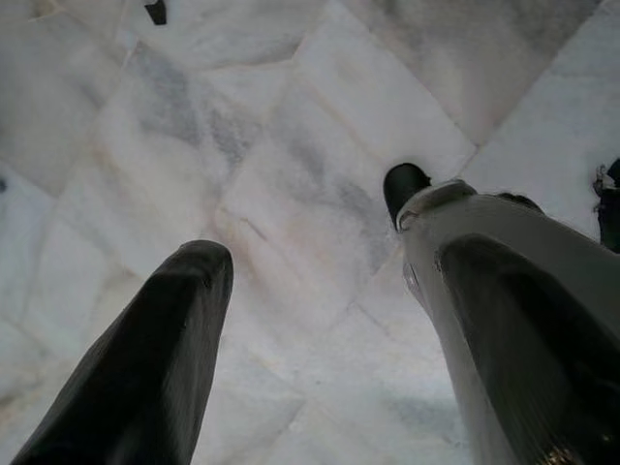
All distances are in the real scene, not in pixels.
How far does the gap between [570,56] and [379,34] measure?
265 mm

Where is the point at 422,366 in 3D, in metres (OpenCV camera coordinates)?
(0.185, 0.224, 0.638)

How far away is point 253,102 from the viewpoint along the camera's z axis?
0.620 metres

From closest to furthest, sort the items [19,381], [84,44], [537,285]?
1. [537,285]
2. [84,44]
3. [19,381]

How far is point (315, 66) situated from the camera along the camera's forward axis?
1.947ft

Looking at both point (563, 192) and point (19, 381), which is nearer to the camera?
point (563, 192)

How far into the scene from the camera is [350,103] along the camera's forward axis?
592mm

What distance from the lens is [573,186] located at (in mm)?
553

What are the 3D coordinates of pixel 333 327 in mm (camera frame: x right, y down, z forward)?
(39, 164, 657)

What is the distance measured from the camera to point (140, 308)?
66 millimetres

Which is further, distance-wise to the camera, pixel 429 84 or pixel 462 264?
pixel 429 84

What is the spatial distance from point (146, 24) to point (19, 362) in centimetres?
73.3

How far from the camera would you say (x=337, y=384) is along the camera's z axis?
67.4 cm

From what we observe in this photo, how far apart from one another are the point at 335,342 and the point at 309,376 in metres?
0.083

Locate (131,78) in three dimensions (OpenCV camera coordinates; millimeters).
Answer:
(-303, -256, 654)

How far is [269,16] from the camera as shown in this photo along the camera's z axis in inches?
23.41

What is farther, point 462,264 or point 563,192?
point 563,192

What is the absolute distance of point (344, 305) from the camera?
64.6 cm

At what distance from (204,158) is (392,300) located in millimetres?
389

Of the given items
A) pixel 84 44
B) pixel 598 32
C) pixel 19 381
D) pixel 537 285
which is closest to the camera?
pixel 537 285

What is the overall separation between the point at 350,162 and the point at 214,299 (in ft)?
1.776

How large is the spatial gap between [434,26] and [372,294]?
411 millimetres

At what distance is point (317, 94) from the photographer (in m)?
0.599
